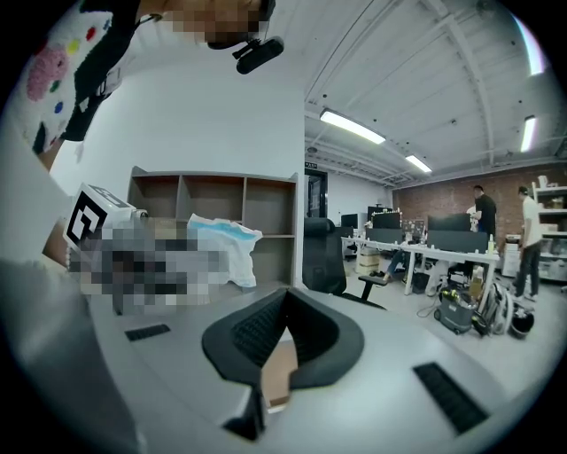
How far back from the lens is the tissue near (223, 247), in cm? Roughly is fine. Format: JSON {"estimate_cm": 16}
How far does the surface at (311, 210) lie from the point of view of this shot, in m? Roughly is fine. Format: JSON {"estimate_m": 4.16}
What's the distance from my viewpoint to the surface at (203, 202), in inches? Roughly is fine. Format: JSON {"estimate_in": 25}
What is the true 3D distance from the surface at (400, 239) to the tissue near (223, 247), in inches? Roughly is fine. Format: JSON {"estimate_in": 98}
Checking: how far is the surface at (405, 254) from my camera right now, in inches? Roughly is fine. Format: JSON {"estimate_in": 80}
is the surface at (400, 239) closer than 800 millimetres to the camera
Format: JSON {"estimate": false}
